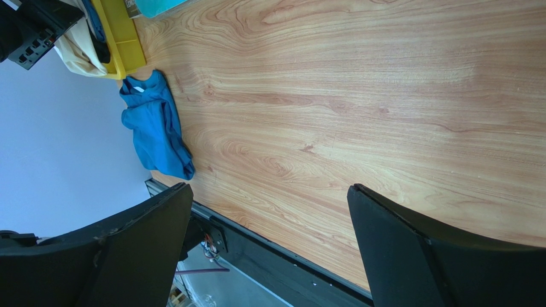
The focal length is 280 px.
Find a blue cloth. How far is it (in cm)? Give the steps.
Pixel: (150, 115)
Edges: (138, 80), (168, 174)
Apparent size = √((168 − 138)² + (174 − 80)²) = 99 px
Real size ≈ 21.9 cm
Distance = focal length × real size / apparent size = 280 × 21.9 / 99 = 61.9 cm
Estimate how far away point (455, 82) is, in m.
0.210
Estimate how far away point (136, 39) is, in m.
0.519
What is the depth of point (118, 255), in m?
0.079
